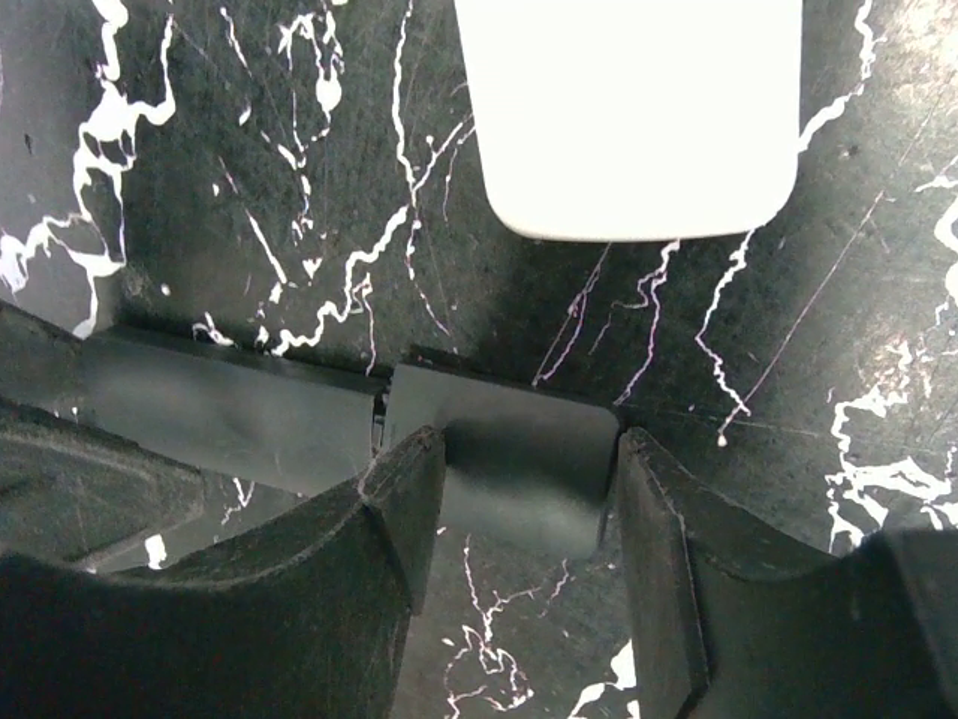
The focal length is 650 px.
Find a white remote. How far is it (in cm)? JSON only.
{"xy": [632, 90], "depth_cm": 10.1}
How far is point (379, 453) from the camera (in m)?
0.164
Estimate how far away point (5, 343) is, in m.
0.174
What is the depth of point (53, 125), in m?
0.163
